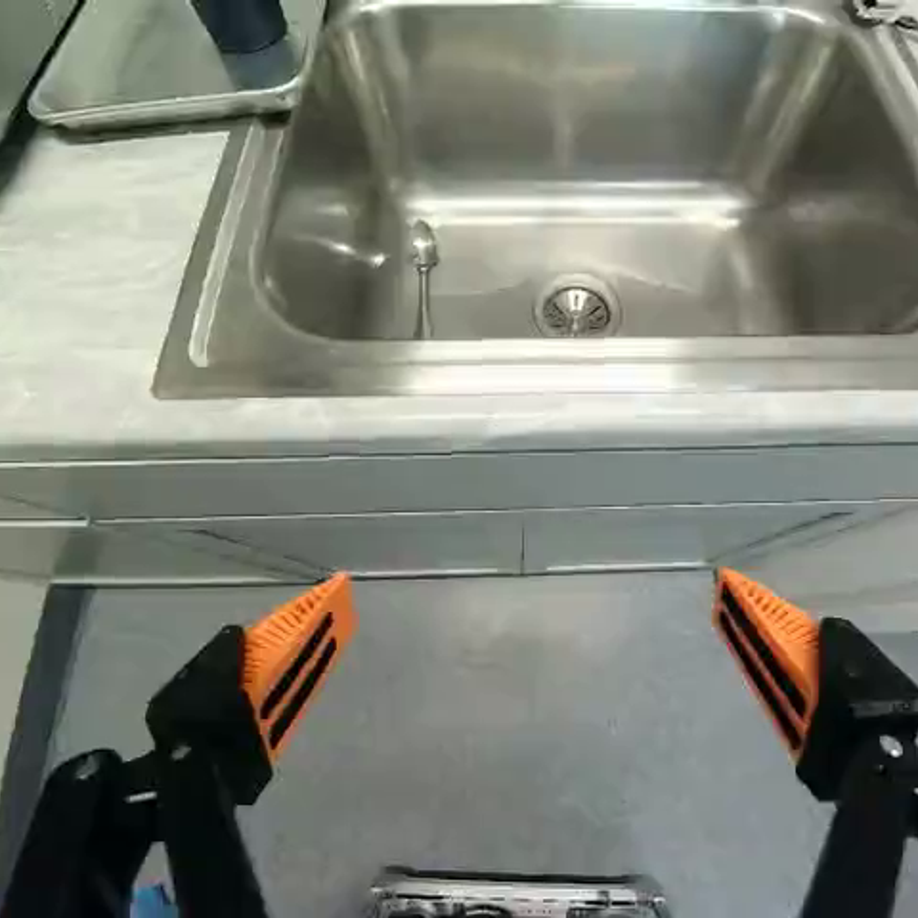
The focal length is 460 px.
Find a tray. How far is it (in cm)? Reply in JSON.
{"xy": [131, 58], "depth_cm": 41.2}
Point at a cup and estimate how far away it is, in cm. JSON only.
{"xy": [243, 23], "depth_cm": 39.0}
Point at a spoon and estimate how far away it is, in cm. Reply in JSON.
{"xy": [423, 249], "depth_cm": 58.7}
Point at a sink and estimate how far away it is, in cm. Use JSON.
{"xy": [666, 360], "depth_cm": 31.1}
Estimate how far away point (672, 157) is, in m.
0.591
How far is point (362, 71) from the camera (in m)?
0.477
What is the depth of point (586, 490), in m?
0.419
